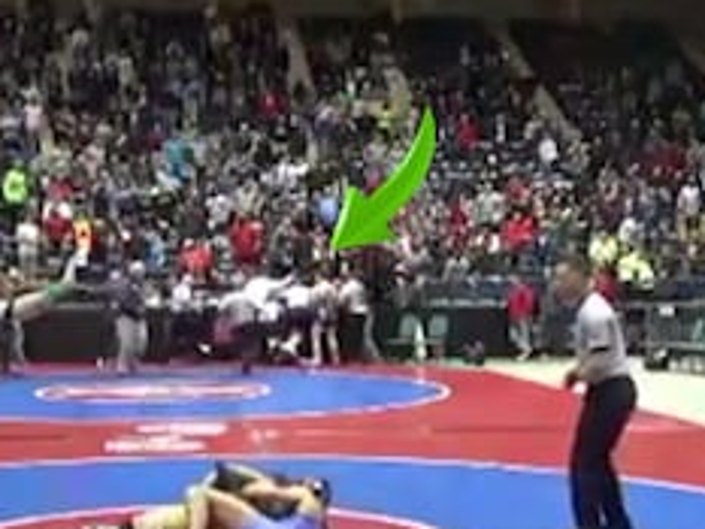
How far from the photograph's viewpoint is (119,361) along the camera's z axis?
71.2 feet

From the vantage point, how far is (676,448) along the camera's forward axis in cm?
1308

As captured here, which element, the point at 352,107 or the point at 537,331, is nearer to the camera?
the point at 537,331

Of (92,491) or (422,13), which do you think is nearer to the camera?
(92,491)

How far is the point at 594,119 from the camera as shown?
34.6 meters

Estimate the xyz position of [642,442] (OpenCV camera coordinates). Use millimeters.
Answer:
(2376, 1461, 13493)

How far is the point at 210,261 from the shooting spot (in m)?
25.2

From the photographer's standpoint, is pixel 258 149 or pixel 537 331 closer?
pixel 537 331

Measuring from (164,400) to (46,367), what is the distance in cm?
571

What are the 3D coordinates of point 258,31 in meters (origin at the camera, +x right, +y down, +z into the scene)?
(-2.05, -5.08, 35.84)

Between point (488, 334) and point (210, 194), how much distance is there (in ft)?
19.4

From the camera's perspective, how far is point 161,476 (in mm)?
11092

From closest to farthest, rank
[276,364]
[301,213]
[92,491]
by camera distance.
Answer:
[92,491], [276,364], [301,213]

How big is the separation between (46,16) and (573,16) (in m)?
12.3

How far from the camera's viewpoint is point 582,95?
35579 millimetres

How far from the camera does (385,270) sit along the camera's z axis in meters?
25.1

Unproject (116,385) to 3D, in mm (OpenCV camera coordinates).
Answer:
(-2737, 1403, 19023)

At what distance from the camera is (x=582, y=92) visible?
35735mm

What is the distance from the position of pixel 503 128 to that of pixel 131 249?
10.7 m

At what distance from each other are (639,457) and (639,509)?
105 inches

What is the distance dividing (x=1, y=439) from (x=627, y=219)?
56.4 ft

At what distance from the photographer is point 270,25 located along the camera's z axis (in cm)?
3641

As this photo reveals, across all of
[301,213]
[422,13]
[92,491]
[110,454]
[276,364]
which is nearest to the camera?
[92,491]
